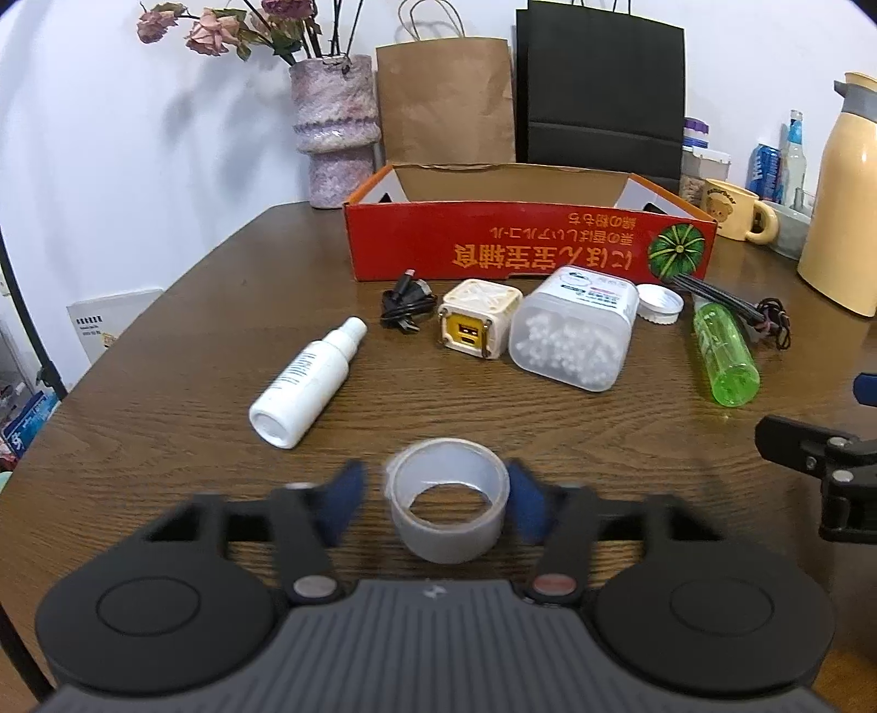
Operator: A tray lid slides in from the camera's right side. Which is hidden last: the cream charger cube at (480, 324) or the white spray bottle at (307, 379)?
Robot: the white spray bottle
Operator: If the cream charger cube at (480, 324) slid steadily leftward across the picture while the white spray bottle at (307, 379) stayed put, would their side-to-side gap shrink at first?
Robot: yes
